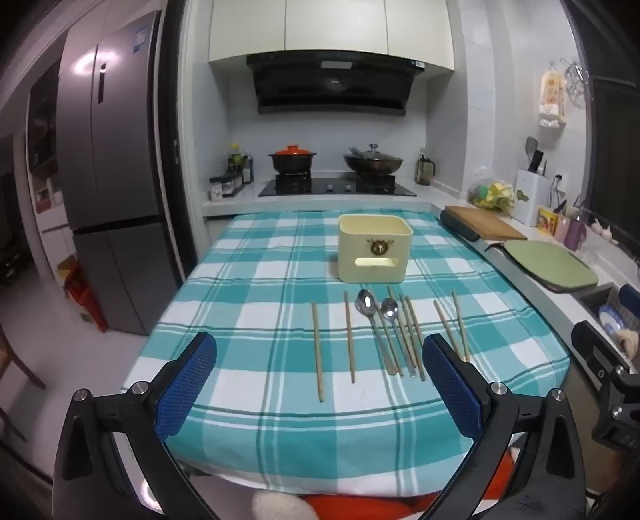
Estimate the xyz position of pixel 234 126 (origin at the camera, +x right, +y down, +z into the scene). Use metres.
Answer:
(-0.517, -0.858, 1.292)

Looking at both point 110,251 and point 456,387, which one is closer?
point 456,387

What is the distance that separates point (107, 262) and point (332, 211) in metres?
1.272

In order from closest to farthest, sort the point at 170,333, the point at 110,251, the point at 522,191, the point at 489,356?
the point at 489,356 → the point at 170,333 → the point at 522,191 → the point at 110,251

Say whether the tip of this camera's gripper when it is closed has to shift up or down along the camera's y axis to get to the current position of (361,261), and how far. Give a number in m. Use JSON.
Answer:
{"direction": "up", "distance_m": 0.044}

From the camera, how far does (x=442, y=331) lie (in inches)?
16.15

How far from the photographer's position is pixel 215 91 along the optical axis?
96.1cm

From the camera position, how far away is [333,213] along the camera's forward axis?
0.995 m

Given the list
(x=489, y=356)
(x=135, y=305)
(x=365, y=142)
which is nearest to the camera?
(x=489, y=356)

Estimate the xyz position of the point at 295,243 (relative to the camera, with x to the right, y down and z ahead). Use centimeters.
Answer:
(-6.8, -6.6, 74.5)

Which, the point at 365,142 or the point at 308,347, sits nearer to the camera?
the point at 308,347

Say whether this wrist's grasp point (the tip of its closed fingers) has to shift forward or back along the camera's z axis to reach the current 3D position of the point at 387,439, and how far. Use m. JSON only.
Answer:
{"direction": "forward", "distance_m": 0.111}

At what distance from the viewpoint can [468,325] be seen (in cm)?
41.2

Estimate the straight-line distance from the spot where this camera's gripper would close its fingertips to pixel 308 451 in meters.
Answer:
0.215

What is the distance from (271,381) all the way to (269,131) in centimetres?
142.4

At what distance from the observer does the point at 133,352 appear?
3.826 feet

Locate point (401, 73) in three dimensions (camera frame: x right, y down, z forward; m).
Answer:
(0.444, -1.022, 0.972)

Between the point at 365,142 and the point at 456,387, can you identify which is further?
the point at 365,142

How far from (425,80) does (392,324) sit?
1589 mm

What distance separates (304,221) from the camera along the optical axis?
2.985ft

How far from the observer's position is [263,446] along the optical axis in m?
0.237

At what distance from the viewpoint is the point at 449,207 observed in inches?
34.23

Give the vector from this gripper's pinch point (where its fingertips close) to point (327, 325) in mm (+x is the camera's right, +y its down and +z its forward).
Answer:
(18, 75, 307)

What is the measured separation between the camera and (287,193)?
1.079 metres

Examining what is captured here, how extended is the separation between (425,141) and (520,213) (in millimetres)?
811

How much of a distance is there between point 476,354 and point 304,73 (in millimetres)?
1375

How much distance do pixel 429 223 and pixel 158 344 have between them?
989 millimetres
